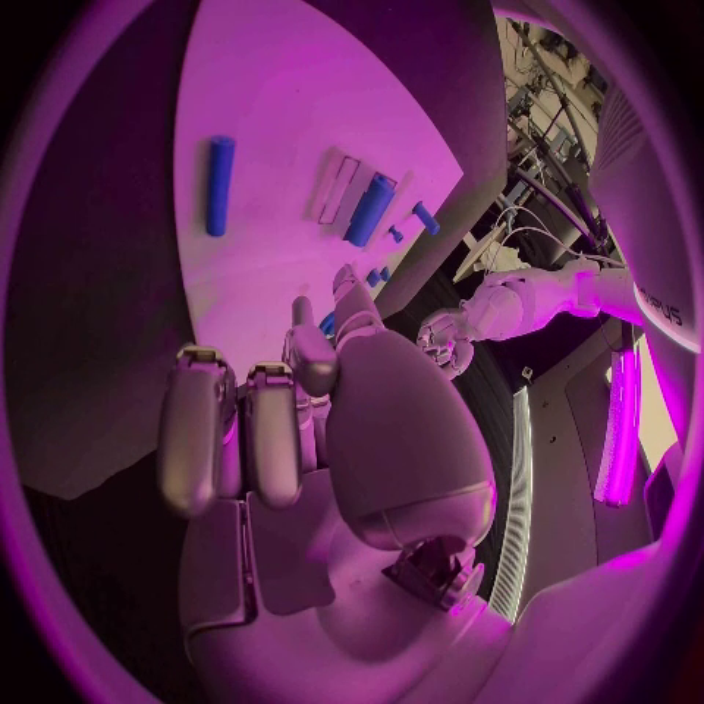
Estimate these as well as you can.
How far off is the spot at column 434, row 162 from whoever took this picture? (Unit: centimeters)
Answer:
Roughly 19.4 cm
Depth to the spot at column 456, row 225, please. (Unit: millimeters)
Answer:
Roughly 457 mm
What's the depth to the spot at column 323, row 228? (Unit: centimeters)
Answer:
Roughly 18.4 cm
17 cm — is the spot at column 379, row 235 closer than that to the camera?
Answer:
No
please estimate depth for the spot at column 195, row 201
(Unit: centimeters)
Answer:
Roughly 8.7 cm
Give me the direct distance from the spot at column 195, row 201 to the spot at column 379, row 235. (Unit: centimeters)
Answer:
Roughly 22.5 cm
